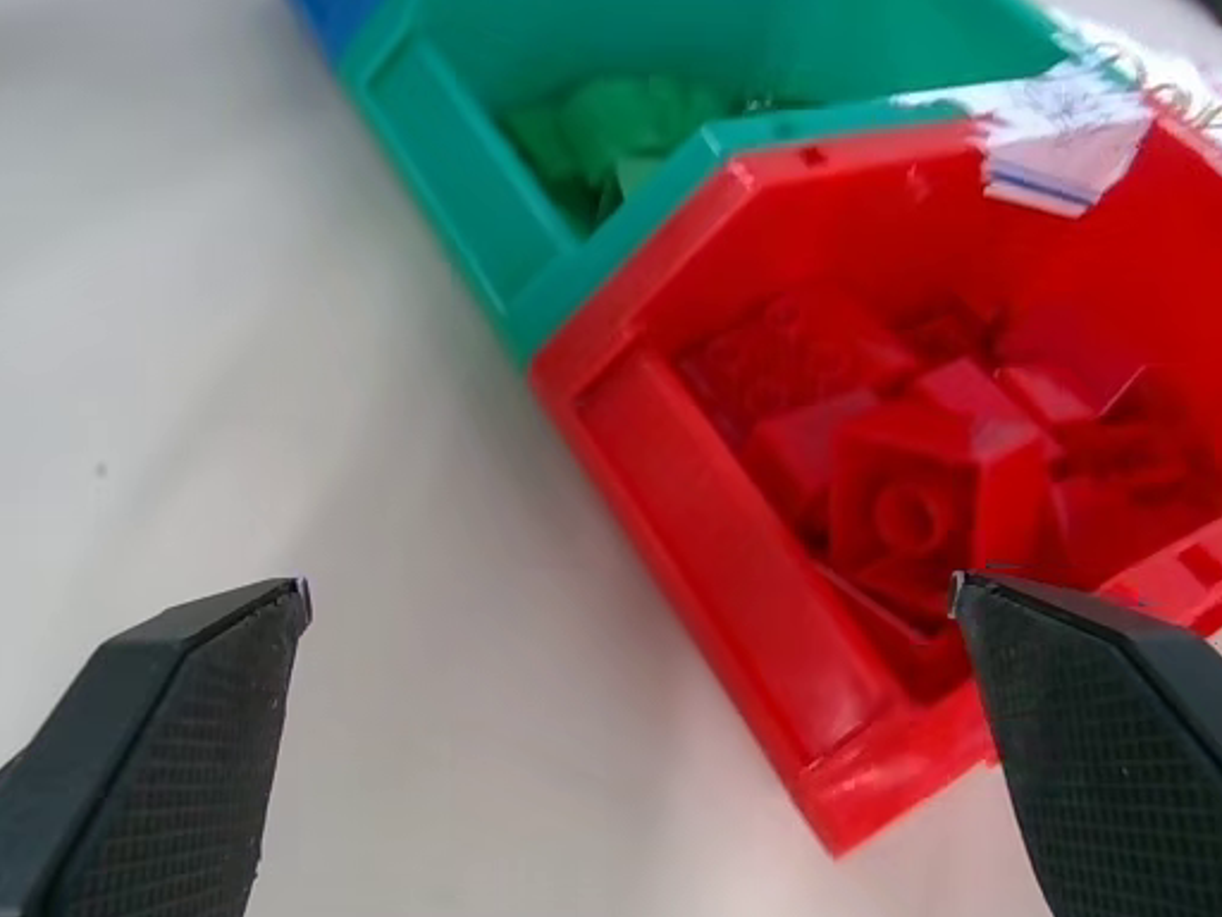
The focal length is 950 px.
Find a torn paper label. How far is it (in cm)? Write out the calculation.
Location: (1063, 134)
Edge pixels: (1017, 82), (1043, 208)
Size in pixels = √((1043 − 1017)² + (208 − 82)²) = 129 px
Actual size ≈ 3.2 cm
Distance from the camera = focal length × actual size / size in pixels = 950 × 3.2 / 129 = 23.6 cm
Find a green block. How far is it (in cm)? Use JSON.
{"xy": [574, 82], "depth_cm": 28.5}
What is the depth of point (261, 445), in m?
0.231
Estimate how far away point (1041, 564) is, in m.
0.192
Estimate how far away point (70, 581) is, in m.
0.203
